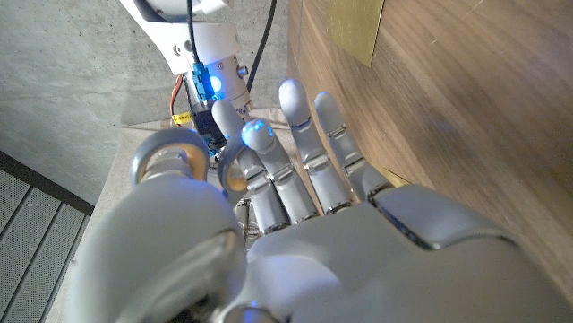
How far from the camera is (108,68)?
82.8 cm

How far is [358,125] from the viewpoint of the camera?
1.020 ft

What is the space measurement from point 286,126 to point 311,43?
532mm

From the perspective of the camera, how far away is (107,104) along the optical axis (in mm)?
948

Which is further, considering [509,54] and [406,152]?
[406,152]

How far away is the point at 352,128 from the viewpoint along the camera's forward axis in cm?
33.2

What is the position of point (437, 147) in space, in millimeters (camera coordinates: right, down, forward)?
(136, -15, 174)

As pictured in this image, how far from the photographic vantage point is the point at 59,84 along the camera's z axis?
2.786 ft

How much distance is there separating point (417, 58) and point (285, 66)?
2.685 ft

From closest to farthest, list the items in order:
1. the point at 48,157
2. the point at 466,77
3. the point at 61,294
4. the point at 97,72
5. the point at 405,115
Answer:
the point at 466,77 → the point at 405,115 → the point at 61,294 → the point at 97,72 → the point at 48,157

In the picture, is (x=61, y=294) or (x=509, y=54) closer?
(x=509, y=54)

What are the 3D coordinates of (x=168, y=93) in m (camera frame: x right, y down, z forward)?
(-0.537, -0.315, 0.949)

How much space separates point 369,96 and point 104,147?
1.43 m

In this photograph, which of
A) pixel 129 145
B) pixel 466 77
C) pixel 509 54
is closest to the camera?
pixel 509 54

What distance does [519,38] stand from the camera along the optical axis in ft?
0.37

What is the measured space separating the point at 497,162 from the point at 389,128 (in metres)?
0.11

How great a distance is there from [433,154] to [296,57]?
24.95 inches

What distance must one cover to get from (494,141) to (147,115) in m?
1.24

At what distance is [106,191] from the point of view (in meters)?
0.81

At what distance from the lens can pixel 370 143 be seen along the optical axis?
0.28 m

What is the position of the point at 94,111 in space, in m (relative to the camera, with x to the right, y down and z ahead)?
(-0.907, -0.241, 0.966)

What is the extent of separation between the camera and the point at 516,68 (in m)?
0.12

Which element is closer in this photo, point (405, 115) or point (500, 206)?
point (500, 206)
